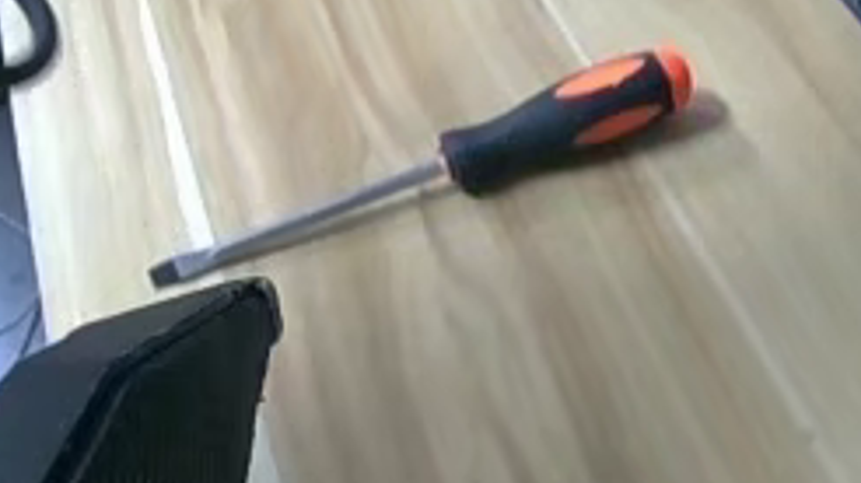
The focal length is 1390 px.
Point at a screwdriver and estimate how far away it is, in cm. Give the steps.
Position in the image: (603, 103)
Edge pixels: (161, 286), (689, 69)
Size in pixels = √((689 - 161)² + (286 - 69)²) = 571 px
Actual size ≈ 18.1 cm
Depth = focal length · actual size / size in pixels = 1390 · 18.1 / 571 = 44.1 cm
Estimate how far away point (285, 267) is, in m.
0.433
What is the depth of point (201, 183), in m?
0.460
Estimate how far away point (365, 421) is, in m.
0.391
